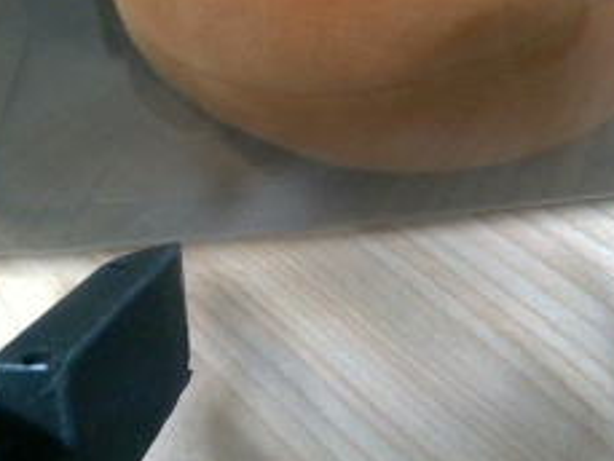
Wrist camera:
Q: What's the depth of pixel (408,52) in this frame? Tell me briefly.
A: The camera depth at pixel (408,52) is 84 mm.
Q: Would you say pixel (462,221) sits under 260 mm away from the camera? (yes/no)
A: yes
Q: Say the depth of pixel (398,237). Use a full sentence.
A: Seen from the camera, pixel (398,237) lies at a depth of 129 mm.
Q: distance from pixel (408,52) to pixel (398,237)? Use a full sentence.
A: The vector from pixel (408,52) to pixel (398,237) has a length of 53 mm.
Q: Estimate, in the real 3D scene, the distance from pixel (521,41) to pixel (462,221). Use a full sentence.
A: In the real scene, pixel (521,41) and pixel (462,221) are separated by 54 mm, point to point.
Q: Need depth of pixel (315,79) from the camera. Tell me briefly.
A: From the lens, pixel (315,79) is about 87 mm away.
Q: How far is pixel (79,167) away from pixel (580,245)? Use a full sentence.
A: A straight line from pixel (79,167) to pixel (580,245) would be 103 mm long.
